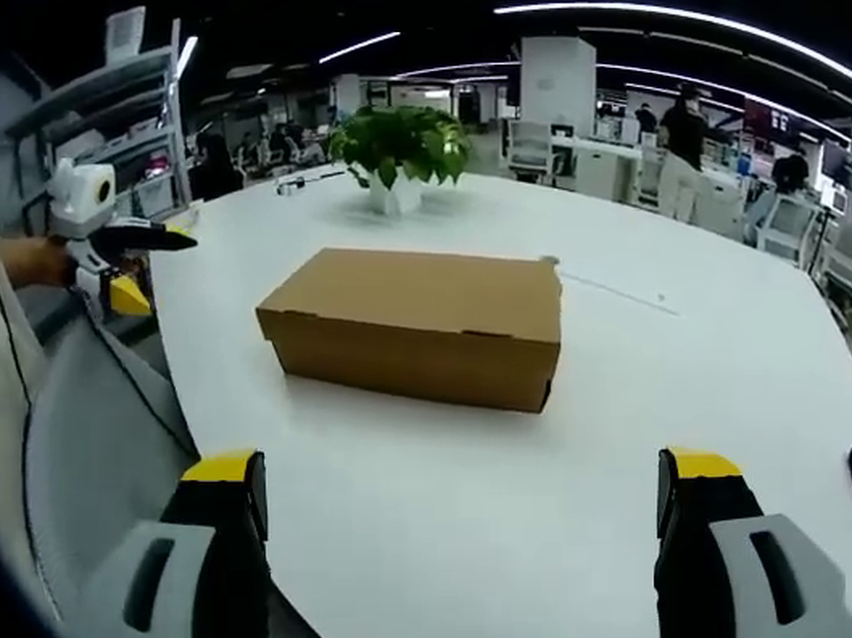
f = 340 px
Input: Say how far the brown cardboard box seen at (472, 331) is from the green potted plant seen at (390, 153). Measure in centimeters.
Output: 60.9 centimetres
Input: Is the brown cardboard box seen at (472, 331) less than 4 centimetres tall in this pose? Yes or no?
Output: no
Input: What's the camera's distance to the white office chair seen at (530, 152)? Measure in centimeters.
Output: 319.2 centimetres
